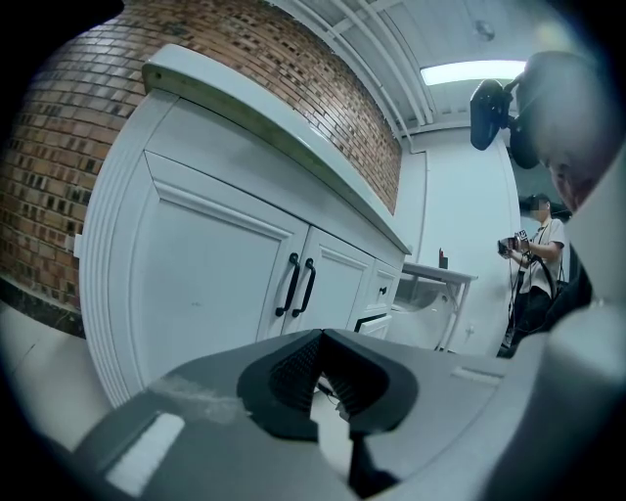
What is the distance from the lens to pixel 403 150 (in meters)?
1.780

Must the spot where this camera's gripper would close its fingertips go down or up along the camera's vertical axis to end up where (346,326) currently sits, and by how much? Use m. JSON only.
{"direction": "down", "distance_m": 0.181}

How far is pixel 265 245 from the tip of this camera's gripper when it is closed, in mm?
168

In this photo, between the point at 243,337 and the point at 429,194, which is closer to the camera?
the point at 243,337

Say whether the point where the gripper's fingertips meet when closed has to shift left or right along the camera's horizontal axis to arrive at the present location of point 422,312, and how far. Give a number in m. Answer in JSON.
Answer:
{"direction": "right", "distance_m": 0.656}

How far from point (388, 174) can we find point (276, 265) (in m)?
1.797

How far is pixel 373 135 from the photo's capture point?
120.4cm

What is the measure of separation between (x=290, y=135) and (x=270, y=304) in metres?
0.278

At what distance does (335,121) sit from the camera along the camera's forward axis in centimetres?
87.2

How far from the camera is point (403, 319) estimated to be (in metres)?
0.745

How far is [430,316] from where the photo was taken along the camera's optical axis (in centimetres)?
78.6

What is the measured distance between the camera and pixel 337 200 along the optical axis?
324 mm

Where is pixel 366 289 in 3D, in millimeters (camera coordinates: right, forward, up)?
(167, 476, -124)

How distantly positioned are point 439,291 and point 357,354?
118.6 cm

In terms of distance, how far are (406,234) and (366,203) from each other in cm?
156.3

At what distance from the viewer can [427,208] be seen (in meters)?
1.466

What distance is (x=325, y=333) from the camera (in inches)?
3.83

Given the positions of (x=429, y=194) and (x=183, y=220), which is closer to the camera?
(x=183, y=220)

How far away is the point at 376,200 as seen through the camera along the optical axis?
1.173ft

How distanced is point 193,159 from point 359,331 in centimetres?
58.7

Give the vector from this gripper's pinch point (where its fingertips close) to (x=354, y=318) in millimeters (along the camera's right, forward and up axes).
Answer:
(117, 345, -165)

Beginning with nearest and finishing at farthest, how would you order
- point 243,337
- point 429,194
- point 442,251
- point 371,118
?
point 243,337 → point 442,251 → point 371,118 → point 429,194

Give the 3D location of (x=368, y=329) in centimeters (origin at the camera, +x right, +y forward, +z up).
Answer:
(18.4, 47.7, -27.4)

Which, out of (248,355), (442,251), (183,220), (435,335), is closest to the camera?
(248,355)

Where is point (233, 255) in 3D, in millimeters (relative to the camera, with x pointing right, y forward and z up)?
(-124, 202, -5)

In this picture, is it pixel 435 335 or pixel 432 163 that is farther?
pixel 432 163

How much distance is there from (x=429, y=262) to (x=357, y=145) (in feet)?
4.482
